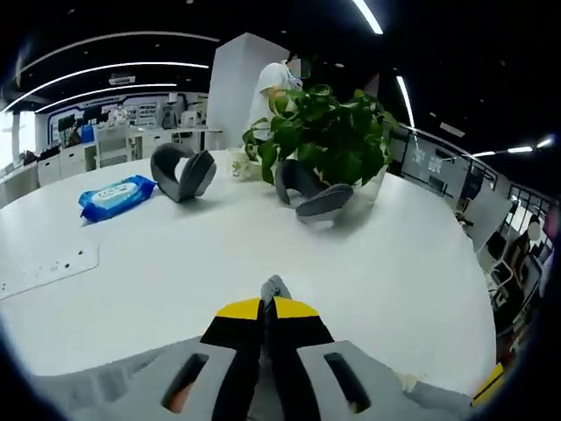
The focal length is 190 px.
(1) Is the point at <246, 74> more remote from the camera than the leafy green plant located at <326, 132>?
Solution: Yes
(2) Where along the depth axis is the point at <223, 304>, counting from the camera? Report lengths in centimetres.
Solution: The depth is 16.3 centimetres.
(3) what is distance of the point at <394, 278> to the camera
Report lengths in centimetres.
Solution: Close to 22.3 centimetres.
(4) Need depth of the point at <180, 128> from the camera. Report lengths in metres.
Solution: Roughly 2.298 metres.
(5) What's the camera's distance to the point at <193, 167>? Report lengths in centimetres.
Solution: Approximately 28.5 centimetres.
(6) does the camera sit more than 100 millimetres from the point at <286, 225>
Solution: Yes
